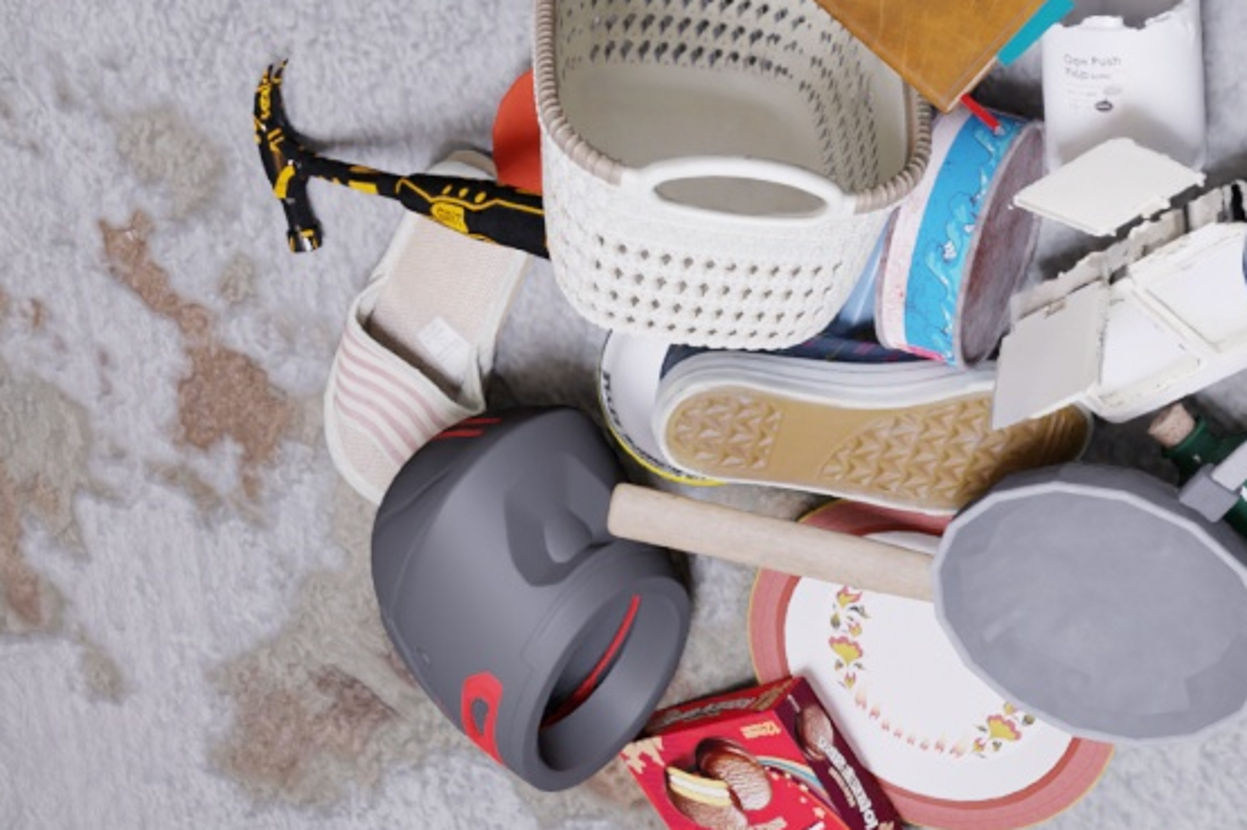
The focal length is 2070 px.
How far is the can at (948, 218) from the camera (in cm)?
102.2
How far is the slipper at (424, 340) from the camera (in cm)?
125.7
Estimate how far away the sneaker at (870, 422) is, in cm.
109.0
